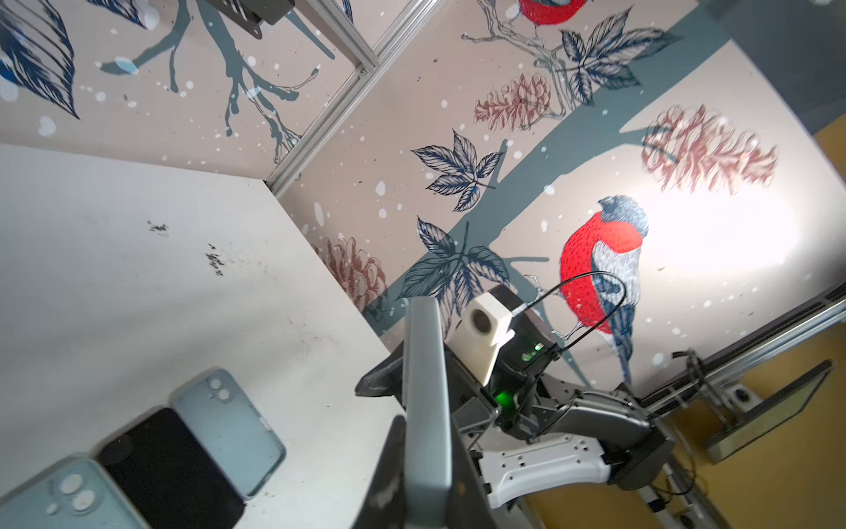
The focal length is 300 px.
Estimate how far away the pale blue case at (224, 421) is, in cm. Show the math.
True size ≈ 14.9 cm
Edge pixels: (195, 383), (269, 478)
Apparent size = √((269 − 195)² + (478 − 383)²) = 120 px
Distance from the camera = focal length × true size ÷ apparent size = 300 × 14.9 ÷ 120 = 37.2 cm
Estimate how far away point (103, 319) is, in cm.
35.3
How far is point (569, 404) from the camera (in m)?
0.402
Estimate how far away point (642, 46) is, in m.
0.594
